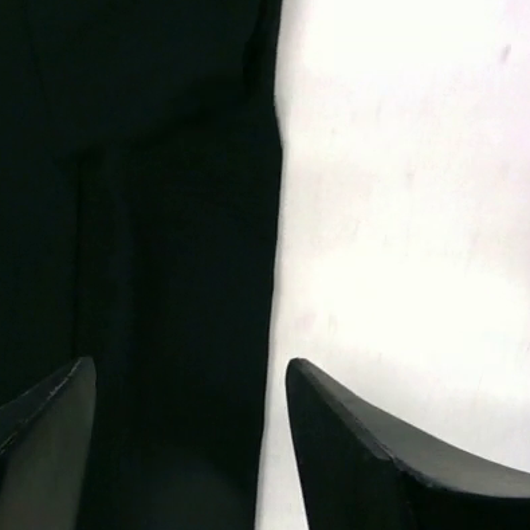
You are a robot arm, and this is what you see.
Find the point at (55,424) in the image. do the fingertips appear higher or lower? Higher.
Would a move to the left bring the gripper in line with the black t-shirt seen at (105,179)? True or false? True.
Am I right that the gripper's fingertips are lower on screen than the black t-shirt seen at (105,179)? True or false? True.
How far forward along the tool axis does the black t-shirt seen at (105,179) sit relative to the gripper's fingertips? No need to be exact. About 20 centimetres.
